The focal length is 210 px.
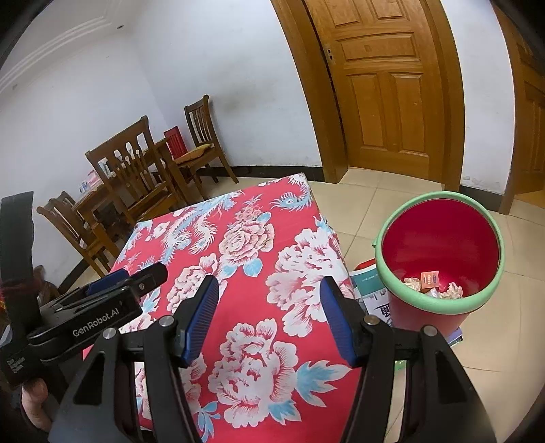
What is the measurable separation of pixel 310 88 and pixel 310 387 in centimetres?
140.6

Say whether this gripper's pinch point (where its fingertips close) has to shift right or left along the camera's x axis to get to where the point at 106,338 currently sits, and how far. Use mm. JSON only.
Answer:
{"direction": "left", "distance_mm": 69}

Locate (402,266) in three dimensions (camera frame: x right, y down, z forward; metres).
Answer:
(0.313, 0.096, 0.422)

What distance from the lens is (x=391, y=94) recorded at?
0.994m

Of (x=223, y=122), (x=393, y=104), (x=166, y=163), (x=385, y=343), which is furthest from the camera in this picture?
(x=223, y=122)

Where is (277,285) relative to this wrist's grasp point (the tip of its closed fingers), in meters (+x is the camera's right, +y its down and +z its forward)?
(0.009, 0.047, 0.154)

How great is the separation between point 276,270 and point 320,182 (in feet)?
4.506

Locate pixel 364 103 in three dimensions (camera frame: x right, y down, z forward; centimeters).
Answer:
(65.0, -85.0, 116.5)

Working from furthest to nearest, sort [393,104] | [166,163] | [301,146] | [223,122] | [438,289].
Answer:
[223,122] > [301,146] > [166,163] > [393,104] > [438,289]

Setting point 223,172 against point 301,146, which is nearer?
point 301,146

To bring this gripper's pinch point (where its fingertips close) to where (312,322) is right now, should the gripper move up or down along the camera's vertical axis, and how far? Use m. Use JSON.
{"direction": "down", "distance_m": 0.077}

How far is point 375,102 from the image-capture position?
43.57 inches

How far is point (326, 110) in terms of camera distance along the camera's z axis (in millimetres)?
1226

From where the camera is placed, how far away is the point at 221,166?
2157 millimetres

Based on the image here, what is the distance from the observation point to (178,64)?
1.496 m

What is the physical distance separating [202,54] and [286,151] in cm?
120.2

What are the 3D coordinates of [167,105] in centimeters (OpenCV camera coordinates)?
(-127.6, -147.6, 203.9)

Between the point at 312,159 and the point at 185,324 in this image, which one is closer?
the point at 185,324

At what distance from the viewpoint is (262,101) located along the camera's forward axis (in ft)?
4.515

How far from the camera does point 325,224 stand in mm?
348

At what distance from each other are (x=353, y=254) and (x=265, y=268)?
77.7 cm

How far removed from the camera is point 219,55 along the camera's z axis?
1.236 meters

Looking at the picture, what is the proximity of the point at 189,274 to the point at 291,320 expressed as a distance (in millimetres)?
211

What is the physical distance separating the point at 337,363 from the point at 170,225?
52.3cm

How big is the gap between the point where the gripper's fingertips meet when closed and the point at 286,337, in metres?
0.130

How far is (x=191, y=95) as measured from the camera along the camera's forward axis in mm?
1704

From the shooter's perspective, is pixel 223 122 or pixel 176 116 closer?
pixel 223 122
